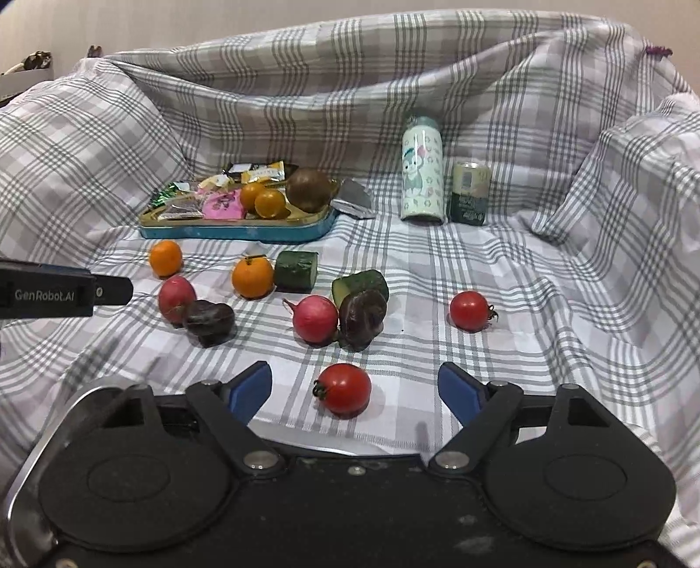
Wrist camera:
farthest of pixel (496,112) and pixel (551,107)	pixel (496,112)
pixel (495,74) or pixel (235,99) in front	pixel (495,74)
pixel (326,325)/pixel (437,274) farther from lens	pixel (437,274)
